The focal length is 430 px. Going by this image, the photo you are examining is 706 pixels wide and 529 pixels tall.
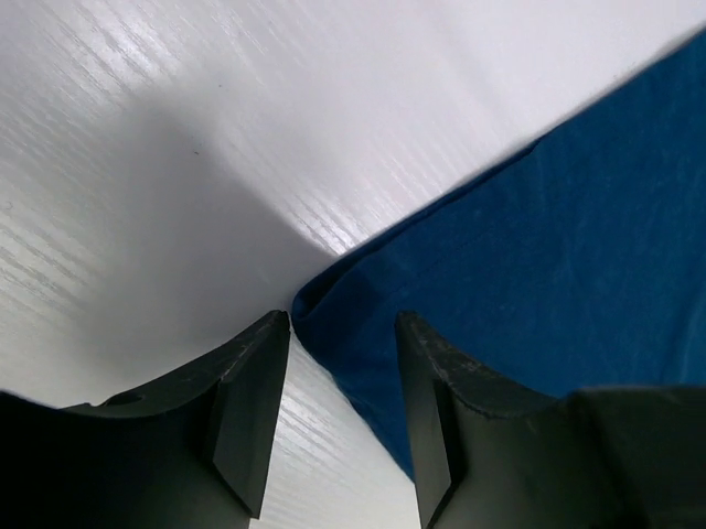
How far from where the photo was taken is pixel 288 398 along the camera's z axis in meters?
0.160

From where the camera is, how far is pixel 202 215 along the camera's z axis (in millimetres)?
130

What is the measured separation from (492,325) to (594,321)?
0.221 ft

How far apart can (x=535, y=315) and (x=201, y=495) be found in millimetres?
169

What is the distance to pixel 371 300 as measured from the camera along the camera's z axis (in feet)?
0.530

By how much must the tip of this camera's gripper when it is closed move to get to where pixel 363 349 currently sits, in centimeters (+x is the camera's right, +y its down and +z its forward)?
(0.9, 1.4, 1.7)

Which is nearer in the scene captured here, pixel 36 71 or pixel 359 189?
pixel 36 71

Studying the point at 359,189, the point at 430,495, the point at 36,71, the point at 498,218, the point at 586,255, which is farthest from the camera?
the point at 586,255

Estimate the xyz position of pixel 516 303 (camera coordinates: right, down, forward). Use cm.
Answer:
(7.2, 1.5, 19.2)

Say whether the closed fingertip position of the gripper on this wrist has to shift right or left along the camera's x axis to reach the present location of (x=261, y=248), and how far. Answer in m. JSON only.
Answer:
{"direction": "left", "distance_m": 0.025}

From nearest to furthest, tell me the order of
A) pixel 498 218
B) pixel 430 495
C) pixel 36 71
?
1. pixel 430 495
2. pixel 36 71
3. pixel 498 218

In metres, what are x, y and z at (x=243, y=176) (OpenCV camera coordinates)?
(-0.035, -0.029, 0.132)

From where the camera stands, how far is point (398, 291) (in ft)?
0.543

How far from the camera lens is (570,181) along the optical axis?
0.608 feet

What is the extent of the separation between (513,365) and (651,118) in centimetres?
12.9

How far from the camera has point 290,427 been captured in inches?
6.44

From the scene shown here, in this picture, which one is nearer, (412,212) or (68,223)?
(68,223)

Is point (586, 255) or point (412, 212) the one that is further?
point (586, 255)

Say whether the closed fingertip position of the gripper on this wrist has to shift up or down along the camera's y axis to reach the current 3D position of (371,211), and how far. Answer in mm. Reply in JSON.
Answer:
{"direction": "up", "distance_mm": 37}

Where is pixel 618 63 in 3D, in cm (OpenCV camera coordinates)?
(11.0, -8.7, 17.9)

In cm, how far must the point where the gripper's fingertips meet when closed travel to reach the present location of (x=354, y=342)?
1.9

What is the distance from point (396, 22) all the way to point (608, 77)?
0.102 m

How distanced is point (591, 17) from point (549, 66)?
0.027 meters

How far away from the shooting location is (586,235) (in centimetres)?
19.9

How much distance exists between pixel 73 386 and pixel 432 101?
14.8 cm

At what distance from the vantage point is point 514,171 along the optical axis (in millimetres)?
171

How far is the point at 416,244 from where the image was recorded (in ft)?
0.533
